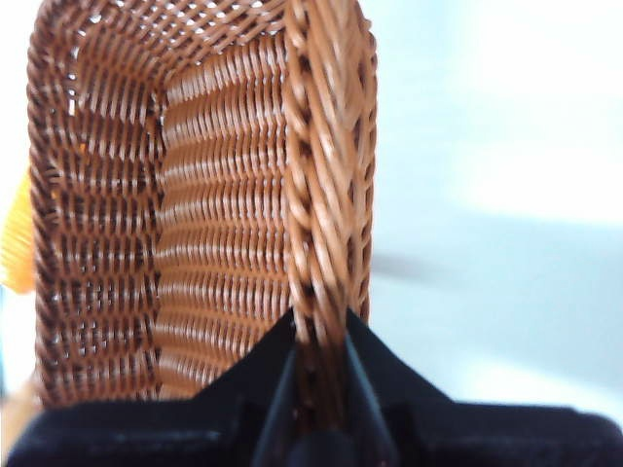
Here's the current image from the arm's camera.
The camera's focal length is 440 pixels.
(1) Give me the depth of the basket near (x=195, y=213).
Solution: Somewhere near 236 millimeters.
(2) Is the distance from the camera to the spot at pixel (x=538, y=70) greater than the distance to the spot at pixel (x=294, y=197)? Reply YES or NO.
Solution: YES.
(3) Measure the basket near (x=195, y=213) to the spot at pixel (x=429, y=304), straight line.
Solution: That's roughly 132 millimeters.
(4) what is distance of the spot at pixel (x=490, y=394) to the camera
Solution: Looks like 205 millimeters.
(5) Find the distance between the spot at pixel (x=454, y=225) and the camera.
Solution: The spot at pixel (x=454, y=225) sits about 223 millimeters away.
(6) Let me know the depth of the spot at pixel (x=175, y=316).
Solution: Close to 244 millimeters.
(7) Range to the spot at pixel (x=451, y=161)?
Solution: 228 millimeters or so.
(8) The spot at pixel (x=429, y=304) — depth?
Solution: About 222 millimeters.
